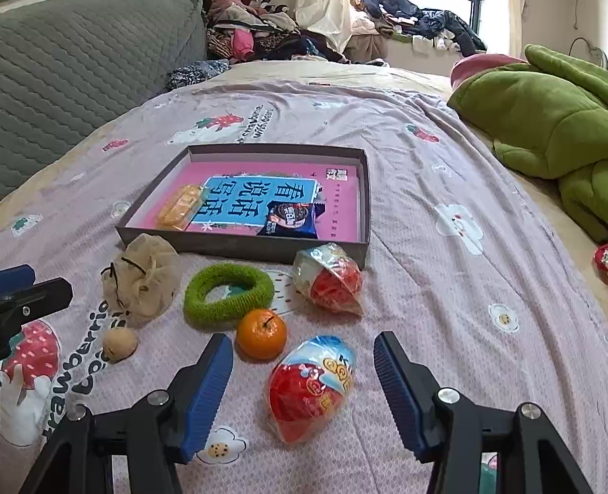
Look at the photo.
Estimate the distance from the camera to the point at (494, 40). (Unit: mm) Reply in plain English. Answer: It's 1872 millimetres away.
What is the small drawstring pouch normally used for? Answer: It is normally used for holding and carrying small items.
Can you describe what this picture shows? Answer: A robot's gripper reaches over a bed with a patterned pinkish sheet, where a shallow box holding two packaged items sits near an orange fruit, a green fuzzy ring, a beige pouch, a small round tan object and two shiny red wrapped items, with piles of clothes in the background.
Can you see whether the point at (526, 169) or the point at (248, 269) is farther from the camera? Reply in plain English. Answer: That would be the point at (526, 169).
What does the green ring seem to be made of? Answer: It seems to be made of a soft, fuzzy fabric or yarn.
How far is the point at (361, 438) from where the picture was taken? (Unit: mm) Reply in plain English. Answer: The depth is 168 millimetres.
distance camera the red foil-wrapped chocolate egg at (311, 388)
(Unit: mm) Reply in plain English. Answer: Maybe 153 millimetres.
